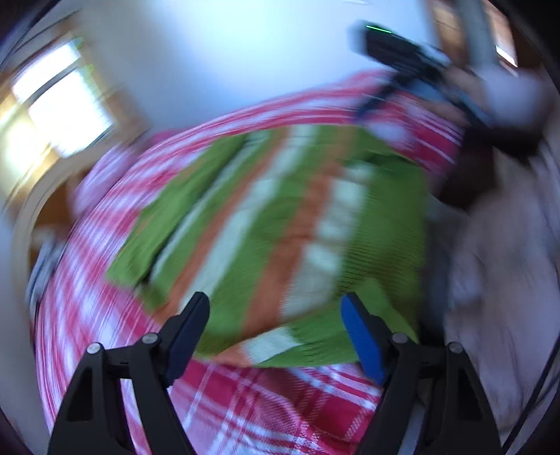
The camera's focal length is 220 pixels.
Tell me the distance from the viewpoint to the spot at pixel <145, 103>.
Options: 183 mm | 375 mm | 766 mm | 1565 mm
1565 mm
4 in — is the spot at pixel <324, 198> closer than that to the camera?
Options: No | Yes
No
